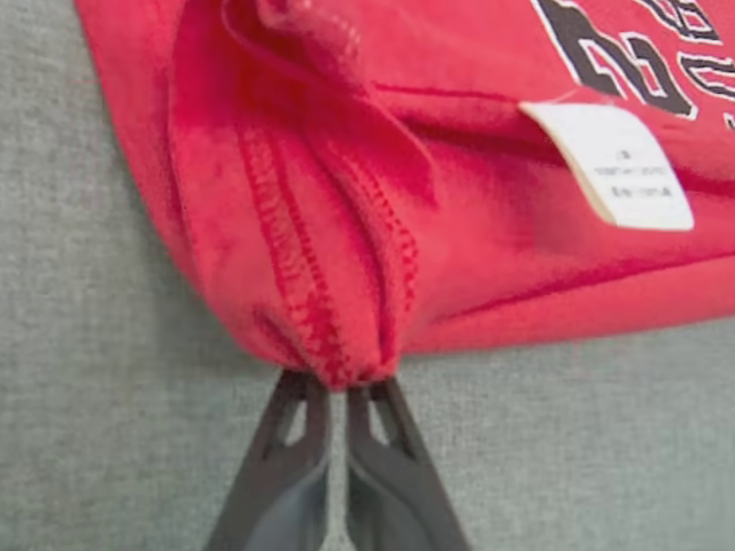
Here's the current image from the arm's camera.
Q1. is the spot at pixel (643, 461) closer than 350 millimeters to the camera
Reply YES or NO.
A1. YES.

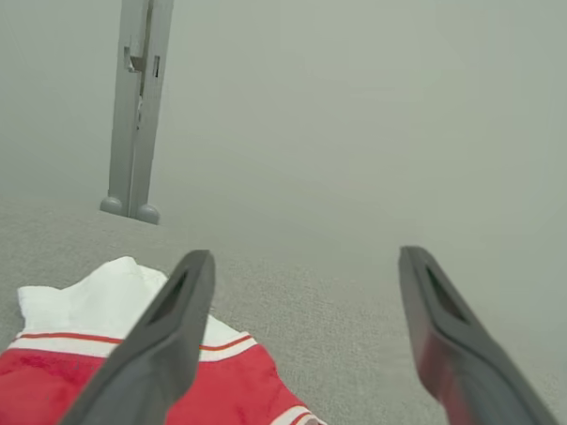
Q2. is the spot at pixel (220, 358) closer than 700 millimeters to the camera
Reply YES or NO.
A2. YES.

